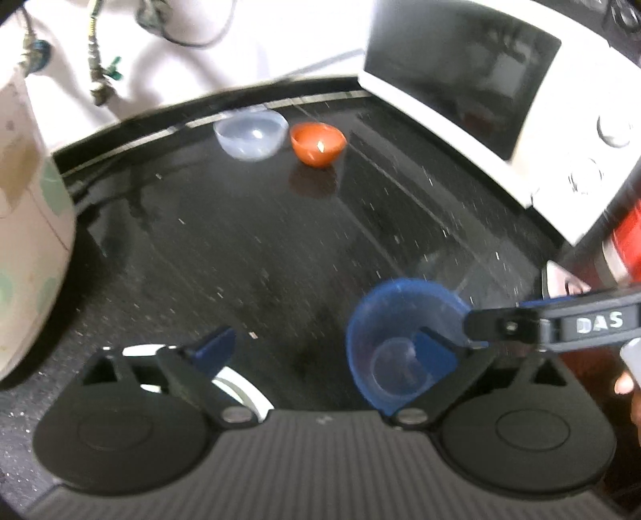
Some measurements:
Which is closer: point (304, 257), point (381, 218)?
point (304, 257)

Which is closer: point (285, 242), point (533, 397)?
point (533, 397)

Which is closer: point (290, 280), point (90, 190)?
point (290, 280)

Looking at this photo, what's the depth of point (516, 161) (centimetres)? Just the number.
29.9

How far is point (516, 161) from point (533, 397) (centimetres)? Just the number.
33.8

